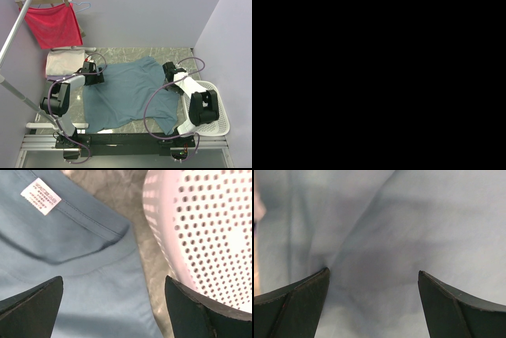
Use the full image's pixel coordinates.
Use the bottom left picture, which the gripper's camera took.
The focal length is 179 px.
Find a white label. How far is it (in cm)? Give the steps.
Location: (41, 196)
Edges: (32, 204), (49, 187)
Size in pixels = sqrt((49 - 32)^2 + (204 - 187)^2) = 24 px
Physical size ≈ 2.2 cm
Distance from the camera = focal length * physical size / size in pixels = 179 * 2.2 / 24 = 16.4 cm
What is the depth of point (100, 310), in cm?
22.7
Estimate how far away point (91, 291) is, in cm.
21.3
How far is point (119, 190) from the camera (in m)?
0.178
